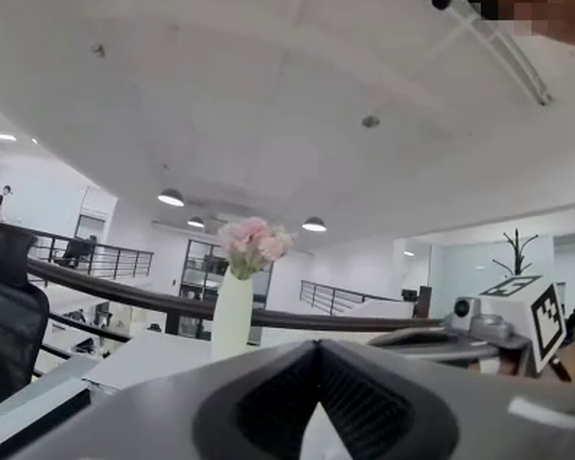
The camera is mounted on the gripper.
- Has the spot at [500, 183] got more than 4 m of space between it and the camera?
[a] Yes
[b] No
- [b]
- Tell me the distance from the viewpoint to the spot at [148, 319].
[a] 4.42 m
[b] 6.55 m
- [b]
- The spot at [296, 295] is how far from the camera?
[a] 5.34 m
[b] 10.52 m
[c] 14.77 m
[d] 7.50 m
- [d]
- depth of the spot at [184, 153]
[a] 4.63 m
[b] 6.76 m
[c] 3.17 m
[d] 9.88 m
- [a]
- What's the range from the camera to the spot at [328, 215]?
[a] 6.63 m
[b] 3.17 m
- [a]
